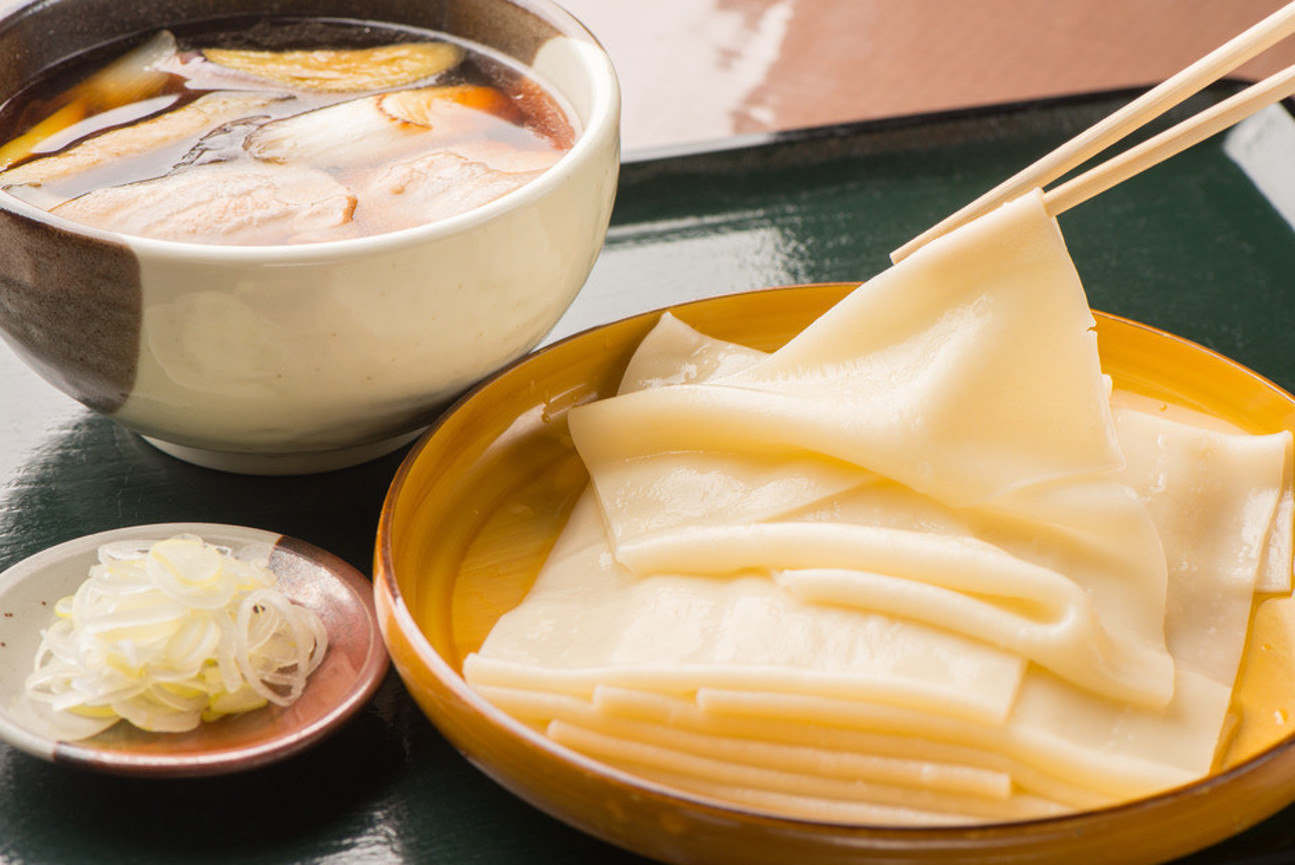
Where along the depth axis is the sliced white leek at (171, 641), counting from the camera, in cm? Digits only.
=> 43.9
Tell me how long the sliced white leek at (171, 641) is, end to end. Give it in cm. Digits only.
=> 6.4
